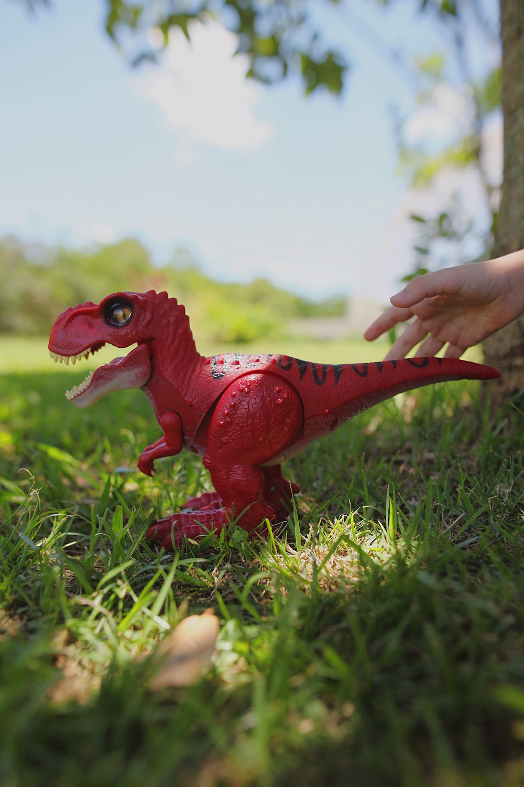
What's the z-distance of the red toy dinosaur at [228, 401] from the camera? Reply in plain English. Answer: The z-distance from the camera to the red toy dinosaur at [228, 401] is 0.356 metres.
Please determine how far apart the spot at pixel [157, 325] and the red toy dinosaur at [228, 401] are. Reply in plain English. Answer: The segment joining the spot at pixel [157, 325] and the red toy dinosaur at [228, 401] has a length of 0.074 metres.
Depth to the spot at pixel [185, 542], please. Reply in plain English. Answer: The z-distance from the camera to the spot at pixel [185, 542] is 0.364 metres.
